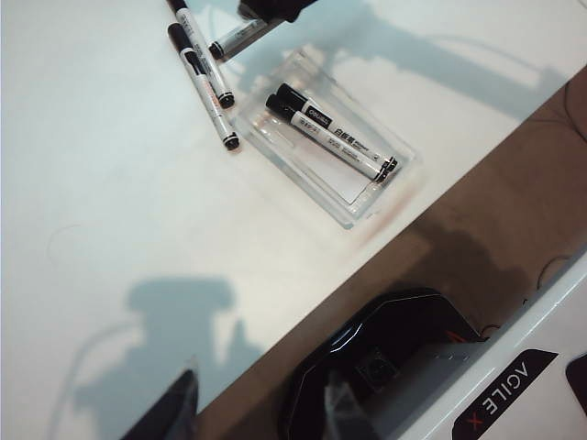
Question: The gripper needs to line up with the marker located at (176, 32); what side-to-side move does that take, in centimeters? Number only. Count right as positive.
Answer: -12.4

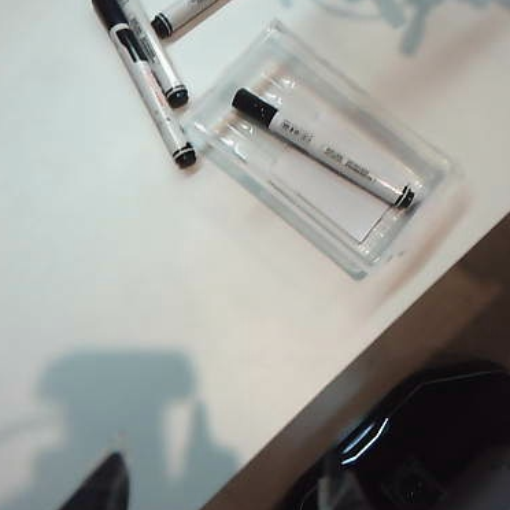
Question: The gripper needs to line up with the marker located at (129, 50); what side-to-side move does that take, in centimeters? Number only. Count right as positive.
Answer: -10.4

